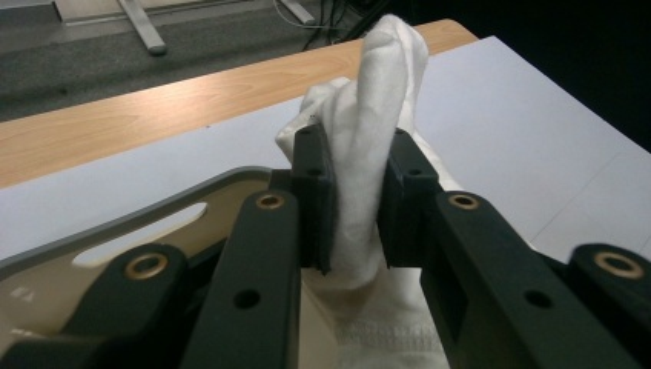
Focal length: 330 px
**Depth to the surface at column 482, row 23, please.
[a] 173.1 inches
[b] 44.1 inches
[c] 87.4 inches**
[b]

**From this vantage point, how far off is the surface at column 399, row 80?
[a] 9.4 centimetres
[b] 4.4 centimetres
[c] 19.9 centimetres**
[a]

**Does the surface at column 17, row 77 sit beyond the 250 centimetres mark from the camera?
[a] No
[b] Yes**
[a]

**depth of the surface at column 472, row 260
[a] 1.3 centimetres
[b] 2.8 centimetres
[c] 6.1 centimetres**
[c]

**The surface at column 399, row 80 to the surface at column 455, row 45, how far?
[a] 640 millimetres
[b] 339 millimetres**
[a]

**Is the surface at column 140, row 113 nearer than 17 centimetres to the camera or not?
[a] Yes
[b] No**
[b]

